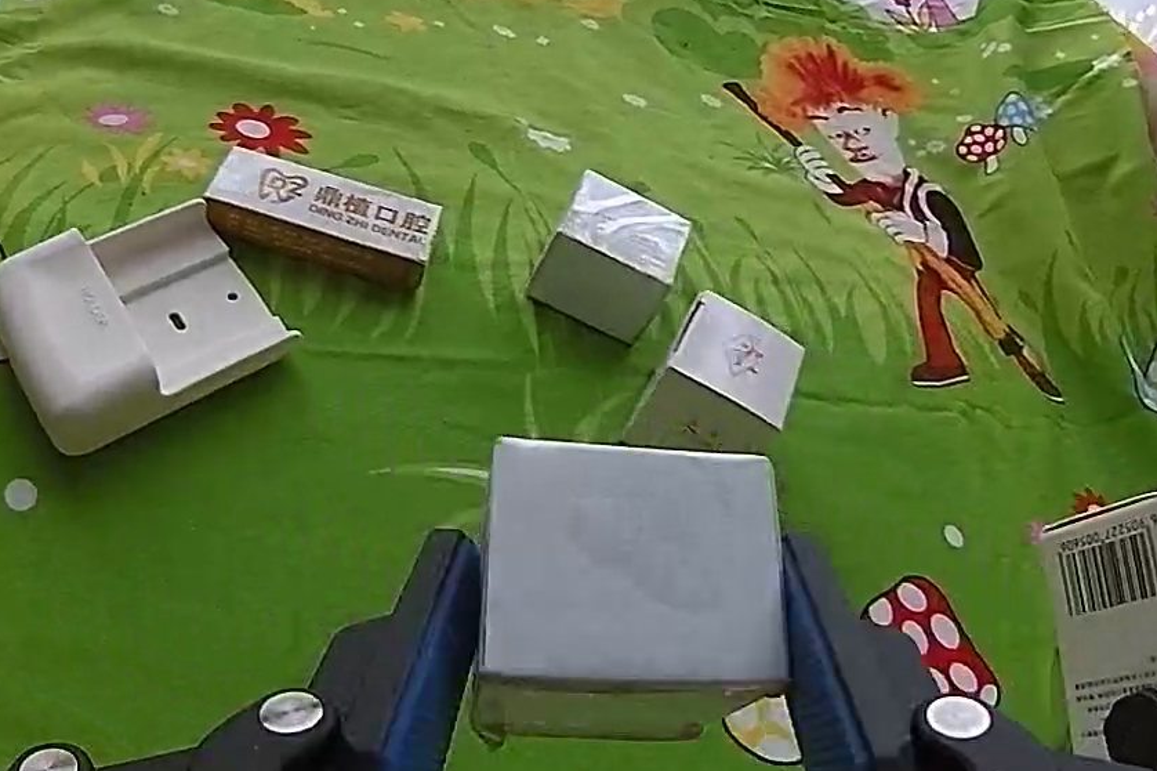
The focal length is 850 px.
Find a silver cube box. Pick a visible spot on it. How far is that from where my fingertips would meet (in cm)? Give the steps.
Where the fingertips would meet: pixel (616, 550), depth ≈ 13.1 cm
Silver cube box: pixel (610, 272), depth ≈ 28.5 cm
Ahead = object depth - fingertip depth = 28.5 - 13.1 = 15.4 cm
Right of the fingertips ≈ -0.2 cm
Down from the fingertips ≈ -5.3 cm
Straight-line distance = sqrt(ahead^2 + right^2 + down^2) = sqrt(15.4^2 + (-0.2)^2 + (-5.3)^2) = 16.3 cm
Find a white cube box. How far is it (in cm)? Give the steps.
Pixel: (721, 376)
Opposite edges: (664, 364), (783, 428)
Apparent size = sqrt((783 - 664)^2 + (428 - 364)^2) = 135 px
True size ≈ 4.1 cm
Depth = focal length * true size / apparent size = 850 * 4.1 / 135 = 25.8 cm
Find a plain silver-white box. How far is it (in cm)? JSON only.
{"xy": [631, 565], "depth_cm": 10.4}
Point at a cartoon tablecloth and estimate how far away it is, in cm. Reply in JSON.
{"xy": [83, 590], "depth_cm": 17.5}
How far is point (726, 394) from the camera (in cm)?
24.9
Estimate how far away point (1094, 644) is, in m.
0.16
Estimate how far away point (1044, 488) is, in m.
0.35
